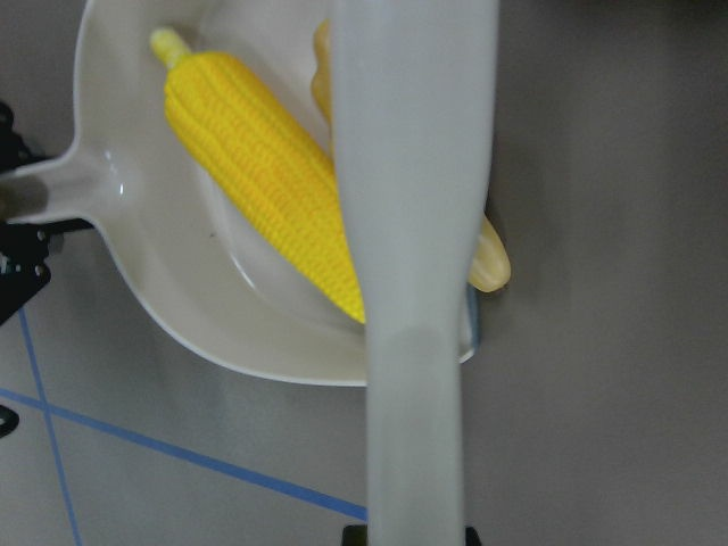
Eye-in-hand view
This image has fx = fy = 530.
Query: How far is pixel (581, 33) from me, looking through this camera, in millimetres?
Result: Roughly 201 millimetres.
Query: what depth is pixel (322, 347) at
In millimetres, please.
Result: Roughly 279 millimetres.
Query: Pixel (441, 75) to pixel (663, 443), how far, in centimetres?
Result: Roughly 19.8 centimetres.
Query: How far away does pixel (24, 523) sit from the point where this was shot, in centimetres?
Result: Roughly 60.2 centimetres.
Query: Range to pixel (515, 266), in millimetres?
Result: Roughly 238 millimetres.
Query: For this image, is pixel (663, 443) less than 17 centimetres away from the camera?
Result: No.
